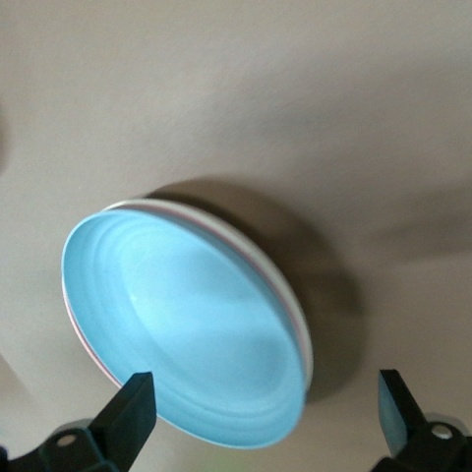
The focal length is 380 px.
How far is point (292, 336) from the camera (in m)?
0.210
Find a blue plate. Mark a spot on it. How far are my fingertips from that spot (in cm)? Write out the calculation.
Where the fingertips would meet: pixel (268, 376), depth ≈ 16.4 cm
Blue plate: pixel (171, 300), depth ≈ 27.9 cm
Ahead = object depth - fingertip depth = 27.9 - 16.4 = 11.5 cm
Right of the fingertips ≈ -7.9 cm
Down from the fingertips ≈ -1.4 cm
Straight-line distance = √(ahead² + right² + down²) = √(11.5² + (-7.9)² + (-1.4)²) = 14.0 cm
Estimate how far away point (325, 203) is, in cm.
21.8
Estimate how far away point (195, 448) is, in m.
0.402
